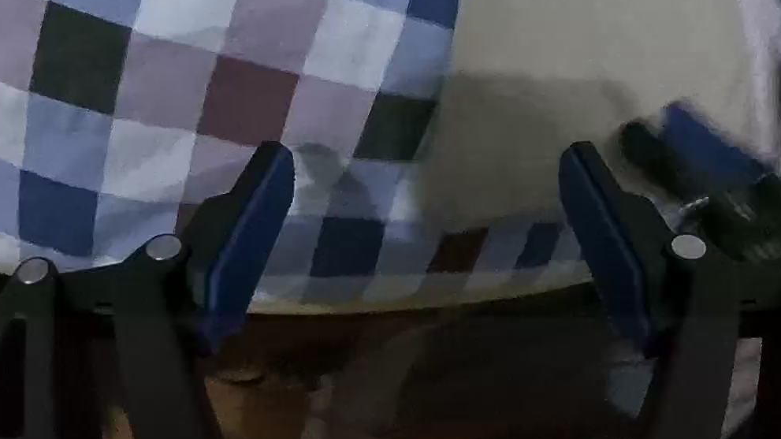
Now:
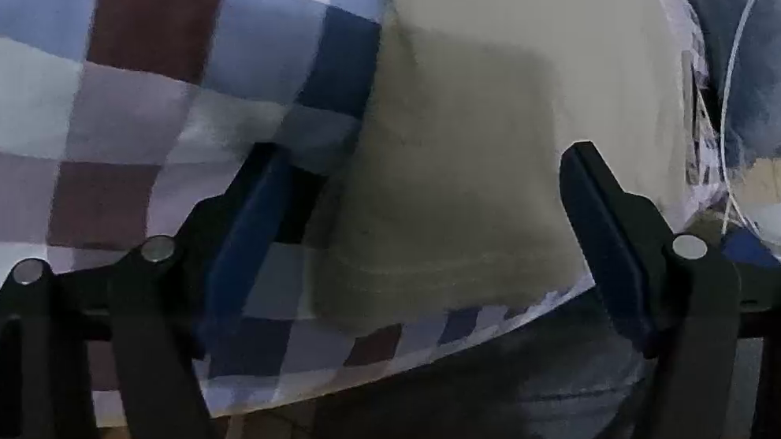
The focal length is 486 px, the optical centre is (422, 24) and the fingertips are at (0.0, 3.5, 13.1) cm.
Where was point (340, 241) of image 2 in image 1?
[432, 154]
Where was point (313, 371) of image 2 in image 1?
[401, 276]
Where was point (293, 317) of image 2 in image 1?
[388, 212]
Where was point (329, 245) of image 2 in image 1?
[425, 158]
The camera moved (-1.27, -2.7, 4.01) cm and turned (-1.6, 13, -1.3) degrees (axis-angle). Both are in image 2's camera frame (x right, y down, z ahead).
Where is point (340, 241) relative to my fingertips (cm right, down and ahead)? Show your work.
In image 1: (432, 154)
Lens distortion: too large to triangulate
Estimated depth: about 11.7 cm
Right of the camera: about -2.1 cm
Down from the camera: about 5.7 cm
From the fingertips = (right, down, depth) - fingertips = (-2.1, 5.7, 11.7) - (0.0, 3.5, 13.1) = (-2.1, 2.2, -1.4) cm
Between the fingers? maybe
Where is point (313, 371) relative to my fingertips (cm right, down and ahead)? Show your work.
In image 1: (401, 276)
Lens distortion: too large to triangulate
Estimated depth: about 12.9 cm
Right of the camera: about -3.6 cm
Down from the camera: about 11.6 cm
From the fingertips = (right, down, depth) - fingertips = (-3.6, 11.6, 12.9) - (0.0, 3.5, 13.1) = (-3.6, 8.1, -0.2) cm
Between the fingers? no
